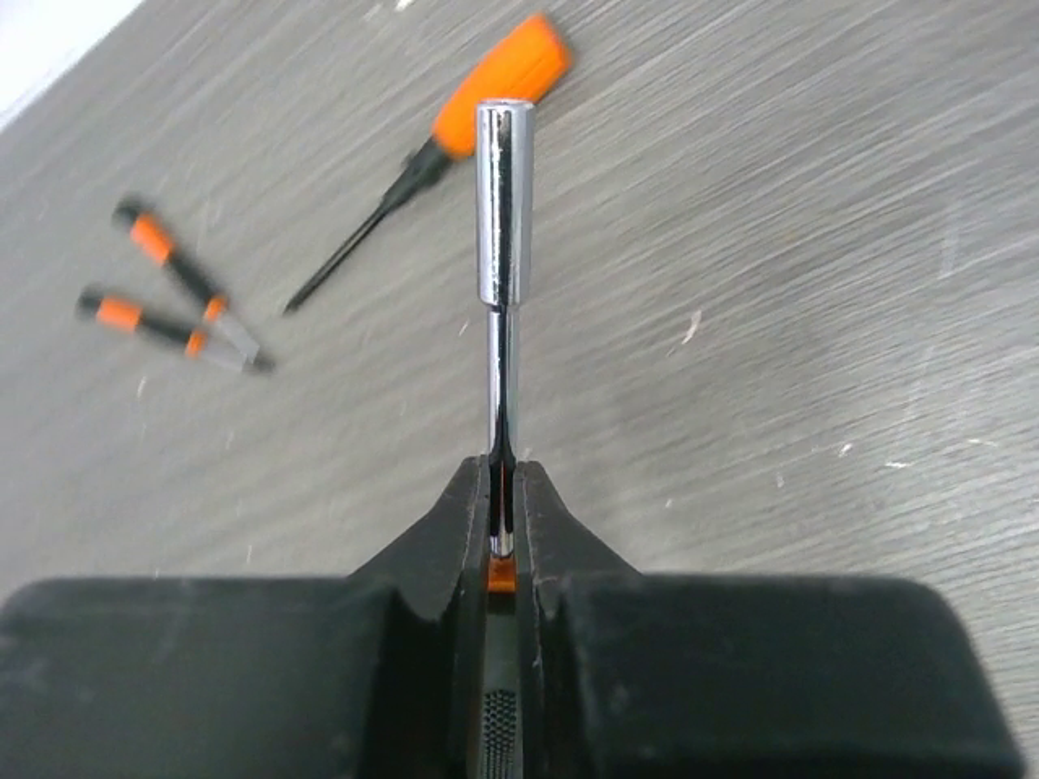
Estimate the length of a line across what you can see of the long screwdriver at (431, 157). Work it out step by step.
Physical size ≈ 18.0 cm
Edges: (288, 302), (557, 32)
Size in pixels = √((557 - 288)² + (302 - 32)²) = 381 px
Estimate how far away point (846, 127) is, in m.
0.234
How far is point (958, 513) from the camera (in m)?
0.221
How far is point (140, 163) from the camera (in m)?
0.374
